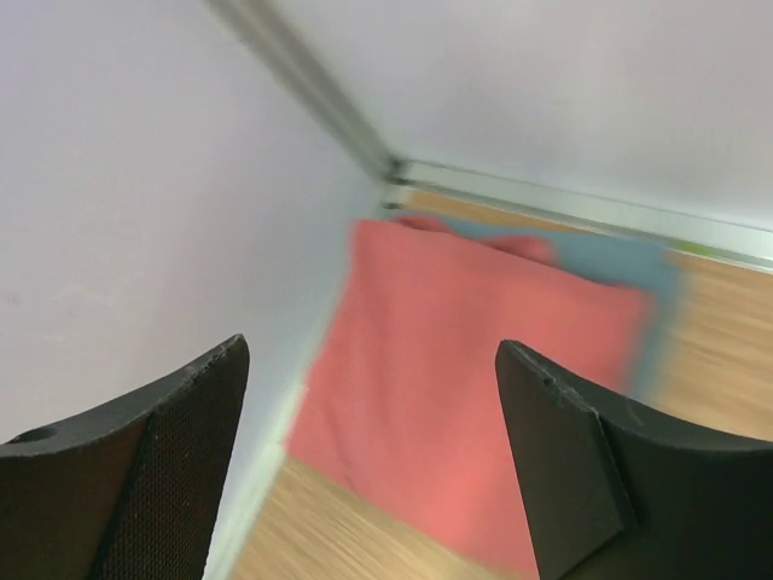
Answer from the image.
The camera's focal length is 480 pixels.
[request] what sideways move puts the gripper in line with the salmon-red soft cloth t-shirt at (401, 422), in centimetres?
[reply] right: 1.5
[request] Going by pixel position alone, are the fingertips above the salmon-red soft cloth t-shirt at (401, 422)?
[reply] yes
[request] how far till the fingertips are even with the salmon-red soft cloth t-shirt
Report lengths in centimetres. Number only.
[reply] 7.6
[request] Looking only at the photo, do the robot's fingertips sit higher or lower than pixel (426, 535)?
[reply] higher
